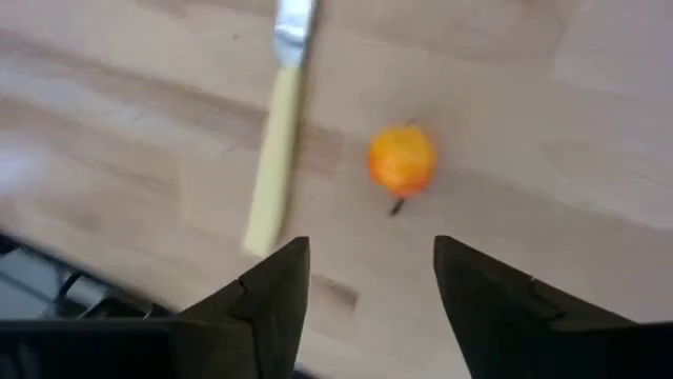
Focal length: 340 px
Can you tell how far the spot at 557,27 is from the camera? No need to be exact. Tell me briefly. It's 129 mm away.
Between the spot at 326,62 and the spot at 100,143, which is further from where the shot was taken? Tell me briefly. It would be the spot at 100,143.
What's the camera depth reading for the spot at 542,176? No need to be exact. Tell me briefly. The depth is 152 mm.
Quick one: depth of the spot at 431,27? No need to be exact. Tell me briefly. 143 mm or so.
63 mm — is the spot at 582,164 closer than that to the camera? no
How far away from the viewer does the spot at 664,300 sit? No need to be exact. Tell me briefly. Approximately 156 mm.
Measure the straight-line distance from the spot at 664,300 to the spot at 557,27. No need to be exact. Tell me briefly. Around 135 mm, point to point.
